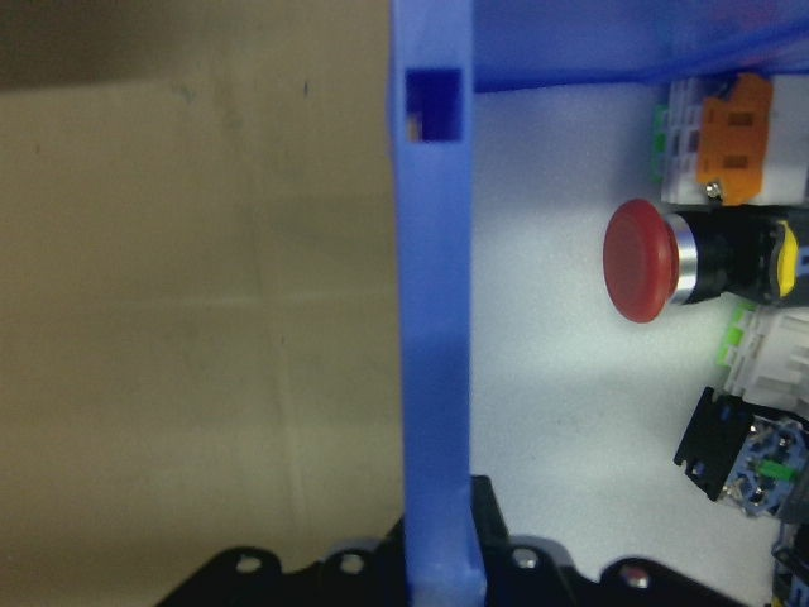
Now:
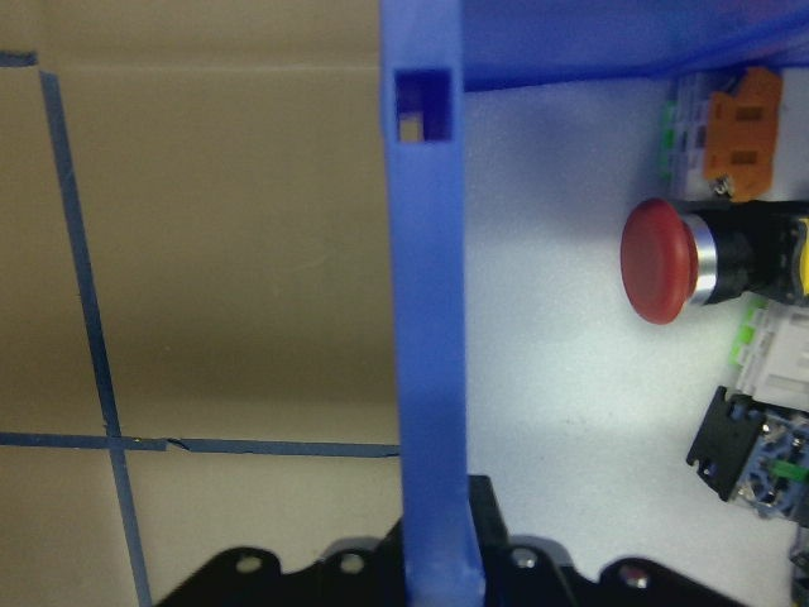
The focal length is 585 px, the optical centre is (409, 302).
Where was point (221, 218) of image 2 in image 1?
[13, 455]
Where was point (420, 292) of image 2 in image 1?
moved
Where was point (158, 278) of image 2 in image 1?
out of view
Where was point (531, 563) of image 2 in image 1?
on the gripper
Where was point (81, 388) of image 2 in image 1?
out of view
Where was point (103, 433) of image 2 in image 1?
out of view
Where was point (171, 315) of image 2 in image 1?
out of view
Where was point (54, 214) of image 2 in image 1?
out of view
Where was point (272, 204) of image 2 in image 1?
[59, 441]
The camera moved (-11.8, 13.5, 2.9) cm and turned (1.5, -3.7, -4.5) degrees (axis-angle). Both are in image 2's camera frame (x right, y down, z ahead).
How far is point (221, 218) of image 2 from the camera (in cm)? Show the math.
Same point in image 1: (13, 455)
Lens distortion: small
Without the rotation = (13, 455) rotated by (-1.5, 3.7, 4.5) degrees = (53, 436)
Parallax in y = 436 - 218 = 218 px
Pixels from centre = 436 - 302 = 134 px
Depth = (focal length · move down - pixels from centre · move ahead) / parallax = (585 · 13.5 - 134 · 2.9) / 218 = (7897.5 - 388.6) / 218 = 7508.9 / 218 = 34.4 cm
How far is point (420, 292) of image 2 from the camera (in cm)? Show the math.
Same point in image 1: it moved, so can't triangulate
Depth by eye ≈ 8.9 cm
